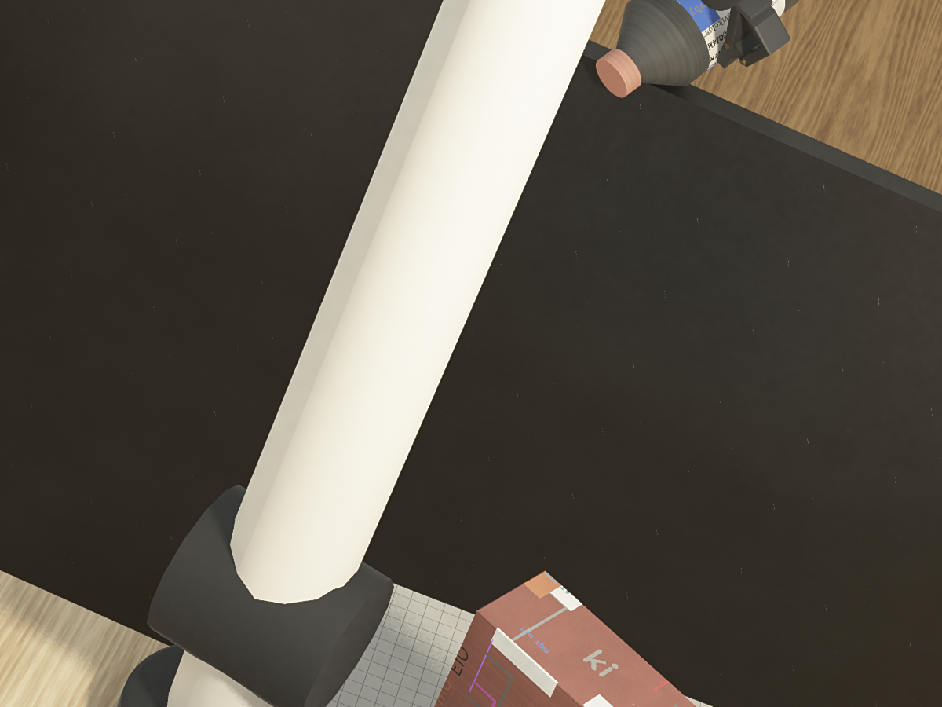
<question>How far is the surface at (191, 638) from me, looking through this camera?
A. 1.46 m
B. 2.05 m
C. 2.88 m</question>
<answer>B</answer>
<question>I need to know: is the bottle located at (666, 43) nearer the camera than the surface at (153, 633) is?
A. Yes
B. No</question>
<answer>A</answer>
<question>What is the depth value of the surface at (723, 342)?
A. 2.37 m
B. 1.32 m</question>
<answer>A</answer>
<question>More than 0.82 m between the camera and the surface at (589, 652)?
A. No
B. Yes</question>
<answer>B</answer>
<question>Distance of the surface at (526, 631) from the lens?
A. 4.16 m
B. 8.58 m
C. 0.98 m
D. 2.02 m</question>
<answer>D</answer>
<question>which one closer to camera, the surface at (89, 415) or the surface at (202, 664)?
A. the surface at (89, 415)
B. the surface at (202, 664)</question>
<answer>B</answer>
